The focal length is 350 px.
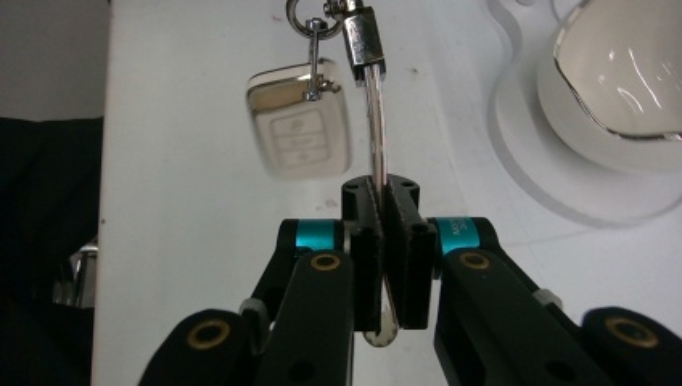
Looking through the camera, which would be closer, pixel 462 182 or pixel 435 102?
pixel 462 182

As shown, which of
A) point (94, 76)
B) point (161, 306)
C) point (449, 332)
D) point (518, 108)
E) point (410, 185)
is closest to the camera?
point (449, 332)

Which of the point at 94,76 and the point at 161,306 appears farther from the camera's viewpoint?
the point at 94,76

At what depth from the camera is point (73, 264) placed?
52.3cm

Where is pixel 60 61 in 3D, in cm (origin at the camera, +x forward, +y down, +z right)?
(102.9, -38.7, -83.2)

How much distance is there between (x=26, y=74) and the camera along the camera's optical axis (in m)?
1.005

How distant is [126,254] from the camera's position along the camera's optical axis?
0.239 metres

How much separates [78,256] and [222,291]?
0.460 metres

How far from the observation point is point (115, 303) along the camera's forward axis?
227 mm

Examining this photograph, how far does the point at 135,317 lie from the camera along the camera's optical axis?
0.225 metres

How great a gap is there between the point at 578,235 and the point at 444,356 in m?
0.249

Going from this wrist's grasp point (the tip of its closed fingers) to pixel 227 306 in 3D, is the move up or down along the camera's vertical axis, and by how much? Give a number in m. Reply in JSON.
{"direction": "down", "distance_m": 0.069}

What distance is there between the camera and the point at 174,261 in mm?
240

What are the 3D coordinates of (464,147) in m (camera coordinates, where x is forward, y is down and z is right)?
(0.286, -0.037, 0.101)

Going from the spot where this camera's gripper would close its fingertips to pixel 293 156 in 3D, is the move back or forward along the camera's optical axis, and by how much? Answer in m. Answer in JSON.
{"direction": "forward", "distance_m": 0.034}

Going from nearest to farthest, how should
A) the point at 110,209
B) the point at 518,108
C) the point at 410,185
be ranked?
1. the point at 410,185
2. the point at 110,209
3. the point at 518,108

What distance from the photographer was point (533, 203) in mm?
271

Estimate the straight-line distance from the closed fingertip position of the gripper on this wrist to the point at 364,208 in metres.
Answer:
0.024

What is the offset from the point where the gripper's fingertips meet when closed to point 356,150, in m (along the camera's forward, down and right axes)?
(0.166, -0.040, 0.003)

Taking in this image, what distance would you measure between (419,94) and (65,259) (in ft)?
1.503

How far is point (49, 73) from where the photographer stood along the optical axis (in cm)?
101.3

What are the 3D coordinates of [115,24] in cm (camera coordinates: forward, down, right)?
(31.2, -15.1, -20.3)

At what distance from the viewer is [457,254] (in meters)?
0.068

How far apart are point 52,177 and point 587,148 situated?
0.510 m

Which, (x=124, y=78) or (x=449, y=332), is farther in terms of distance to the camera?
(x=124, y=78)

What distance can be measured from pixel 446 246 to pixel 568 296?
0.231 metres

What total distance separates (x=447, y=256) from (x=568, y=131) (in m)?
0.229
